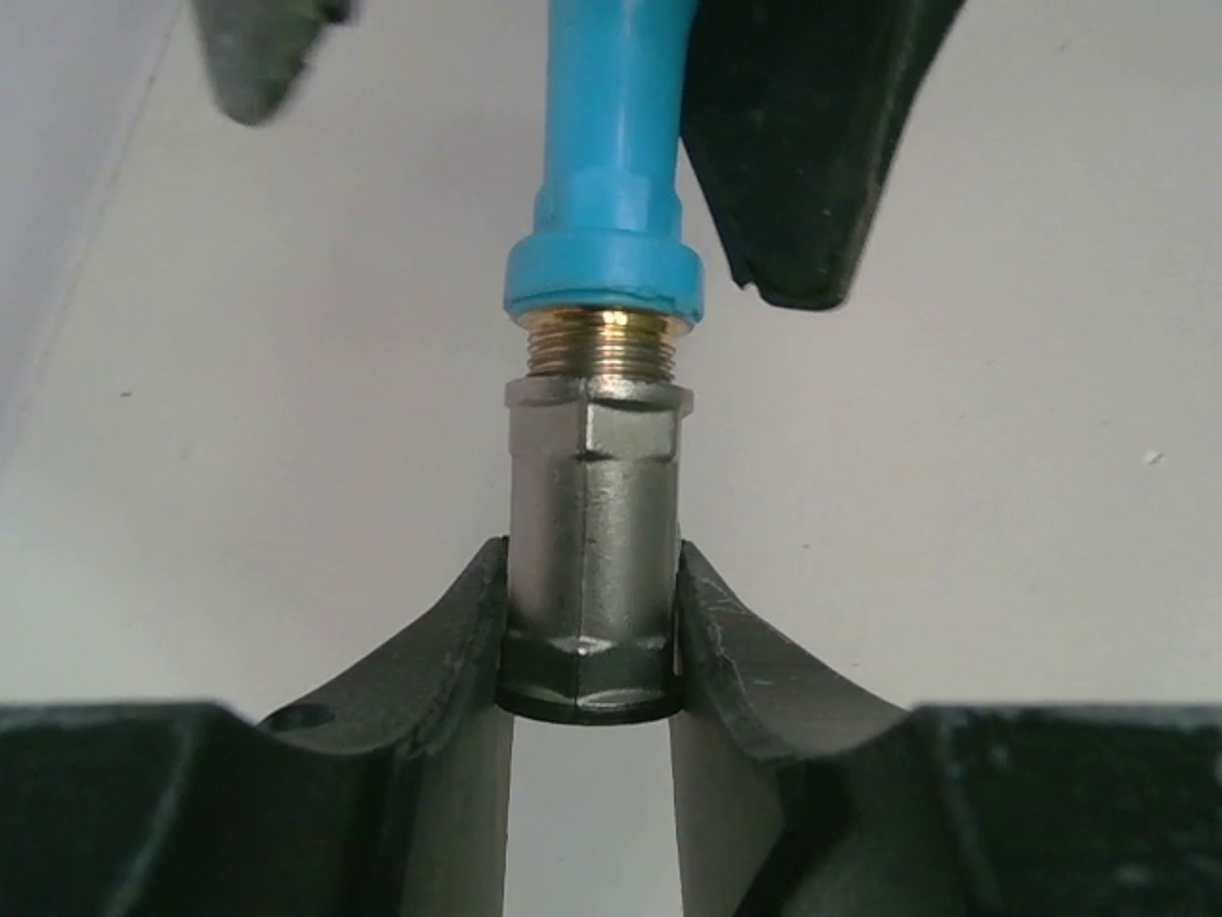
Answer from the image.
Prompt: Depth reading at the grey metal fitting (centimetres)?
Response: About 10.5 cm.

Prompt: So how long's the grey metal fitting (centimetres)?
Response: About 4.4 cm.

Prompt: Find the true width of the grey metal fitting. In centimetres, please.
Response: About 2.3 cm.

